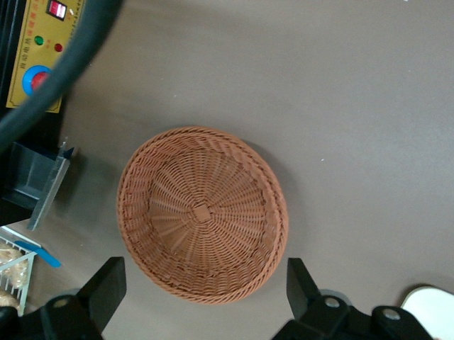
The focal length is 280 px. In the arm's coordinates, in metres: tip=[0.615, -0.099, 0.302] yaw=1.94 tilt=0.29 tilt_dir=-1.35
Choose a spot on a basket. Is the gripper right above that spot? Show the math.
Basket: at (202, 209)
Spot straight below the gripper: (267, 189)
Gap right in the image ≈ -0.116 m
Gap up in the image ≈ -0.046 m
Image right, in the arm's axes = (cos(yaw), sin(yaw)) = (cos(1.94), sin(1.94)) = (-0.361, 0.933)
Image up, in the arm's axes = (-sin(yaw), cos(yaw)) = (-0.933, -0.361)
Move = gap right × image right + gap up × image up = -0.116 × (-0.361, 0.933) + (-0.046) × (-0.933, -0.361) = (0.085, -0.092) m
Target = tip + move = (0.615, -0.099) + (0.085, -0.092) = (0.700, -0.191) m
Length of the move = √(0.085² + (-0.092)²) = 0.125 m
Lined up (within 0.02 m)? 0.125 ≥ 0.02, so no
